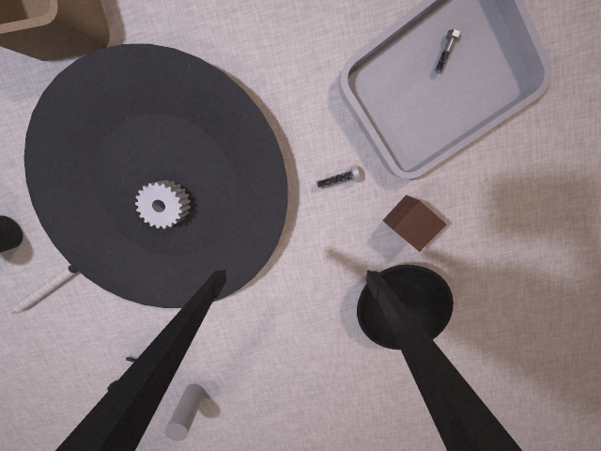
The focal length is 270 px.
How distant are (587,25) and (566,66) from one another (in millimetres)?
32

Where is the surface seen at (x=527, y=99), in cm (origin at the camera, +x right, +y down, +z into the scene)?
(18.8, -10.5, 22.7)

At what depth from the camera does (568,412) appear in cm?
33.5

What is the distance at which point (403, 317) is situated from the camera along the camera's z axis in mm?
105

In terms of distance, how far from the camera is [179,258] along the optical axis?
0.933 ft

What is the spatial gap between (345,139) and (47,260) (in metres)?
0.336

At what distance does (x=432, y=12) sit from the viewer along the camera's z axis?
0.742ft

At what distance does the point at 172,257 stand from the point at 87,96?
0.161 meters

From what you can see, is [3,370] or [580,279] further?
[3,370]

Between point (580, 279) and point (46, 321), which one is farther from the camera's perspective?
point (46, 321)

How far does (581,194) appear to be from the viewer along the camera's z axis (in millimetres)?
266

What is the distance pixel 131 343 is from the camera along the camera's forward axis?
0.318m

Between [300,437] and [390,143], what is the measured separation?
372 millimetres

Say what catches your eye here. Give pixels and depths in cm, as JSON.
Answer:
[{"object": "cube", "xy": [414, 222], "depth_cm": 24.1}, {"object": "bolt", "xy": [341, 177], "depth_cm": 25.5}, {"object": "gear", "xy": [156, 207], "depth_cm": 25.7}, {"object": "bowl", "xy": [415, 295], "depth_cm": 29.2}, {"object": "cylinder", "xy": [185, 412], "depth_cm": 29.6}, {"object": "plate", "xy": [144, 139], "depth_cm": 25.5}]

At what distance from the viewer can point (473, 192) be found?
0.267 m

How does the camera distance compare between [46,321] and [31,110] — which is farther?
[46,321]

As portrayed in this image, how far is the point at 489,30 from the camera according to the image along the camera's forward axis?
0.229 metres

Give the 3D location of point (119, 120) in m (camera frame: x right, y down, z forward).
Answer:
(-0.165, -0.096, 0.250)
